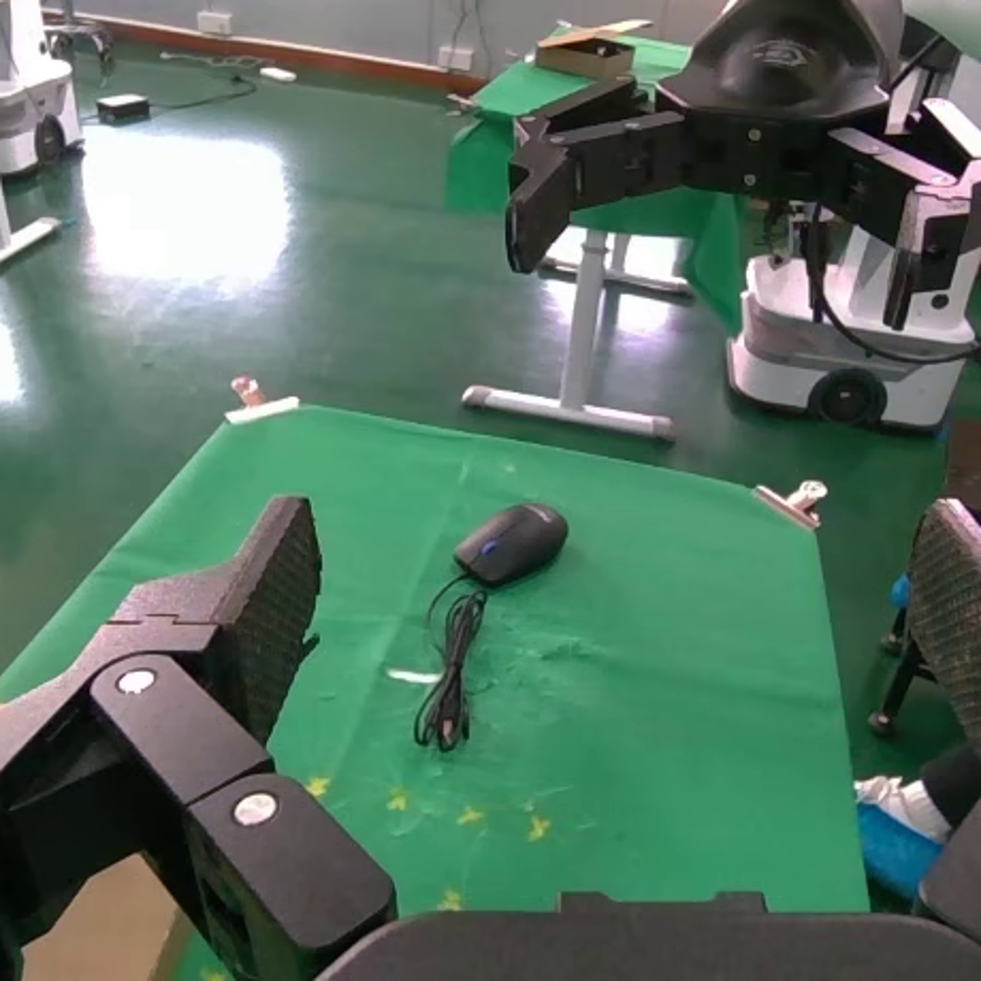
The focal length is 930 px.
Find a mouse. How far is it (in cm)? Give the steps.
Pixel: (515, 540)
Endpoints: (495, 514), (530, 573)
Apparent span = sqrt((530 - 495)^2 + (573 - 514)^2) = 69 px
Actual span ≈ 5.6 cm
Depth = focal length * actual span / apparent span = 930 * 5.6 / 69 = 75.5 cm
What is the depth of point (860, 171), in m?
0.29
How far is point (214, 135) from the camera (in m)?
3.65
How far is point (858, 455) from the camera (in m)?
2.25
